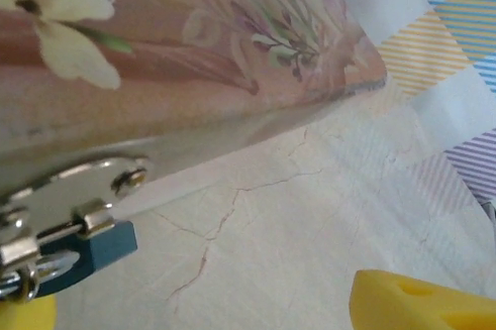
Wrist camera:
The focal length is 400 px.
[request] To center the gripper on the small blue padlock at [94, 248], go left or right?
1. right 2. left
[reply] 2. left
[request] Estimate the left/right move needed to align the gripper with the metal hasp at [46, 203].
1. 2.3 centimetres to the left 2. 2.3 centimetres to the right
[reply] 1. 2.3 centimetres to the left
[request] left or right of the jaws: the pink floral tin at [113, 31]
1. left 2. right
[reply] 1. left
